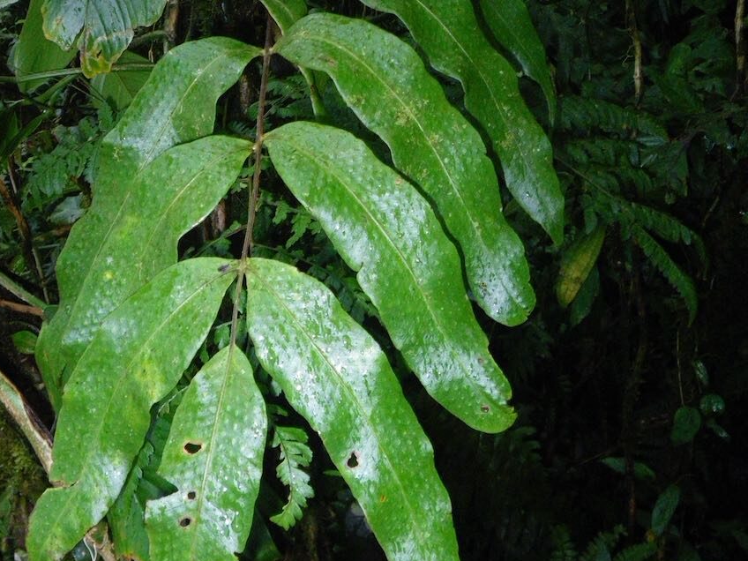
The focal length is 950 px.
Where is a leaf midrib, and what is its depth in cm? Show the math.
Position in the image: (400, 258)
Edges: (298, 145), (496, 401)
Apparent span = √((496 - 298)² + (401 - 145)²) = 324 px
Actual span ≈ 15.0 cm
Distance = focal length · actual span / apparent span = 950 · 15.0 / 324 = 44.0 cm
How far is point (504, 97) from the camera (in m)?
0.498
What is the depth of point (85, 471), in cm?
44.6
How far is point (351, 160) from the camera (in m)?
0.455
